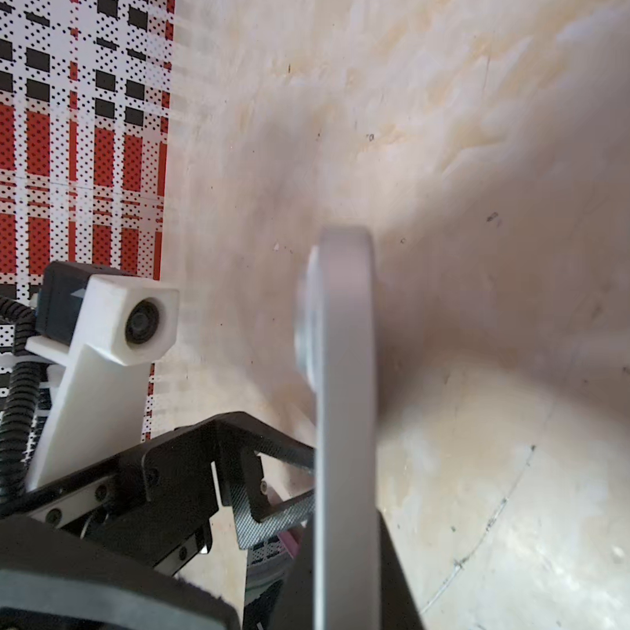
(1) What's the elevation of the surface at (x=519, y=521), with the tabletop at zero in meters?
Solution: 0.000 meters.
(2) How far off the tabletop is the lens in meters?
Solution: 0.120 meters.
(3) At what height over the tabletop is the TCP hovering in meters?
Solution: 0.065 meters.
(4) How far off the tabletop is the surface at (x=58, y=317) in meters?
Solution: 0.117 meters.
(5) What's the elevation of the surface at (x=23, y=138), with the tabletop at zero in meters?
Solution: 0.144 meters.
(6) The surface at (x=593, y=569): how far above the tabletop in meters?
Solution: 0.000 meters.
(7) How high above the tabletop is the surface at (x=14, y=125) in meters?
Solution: 0.152 meters.
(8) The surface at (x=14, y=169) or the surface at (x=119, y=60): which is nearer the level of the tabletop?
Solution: The surface at (x=119, y=60).
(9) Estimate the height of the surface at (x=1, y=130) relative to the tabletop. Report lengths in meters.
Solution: 0.164 meters.
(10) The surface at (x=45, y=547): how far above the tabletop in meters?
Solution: 0.121 meters.
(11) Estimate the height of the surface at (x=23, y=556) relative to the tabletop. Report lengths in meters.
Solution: 0.126 meters.
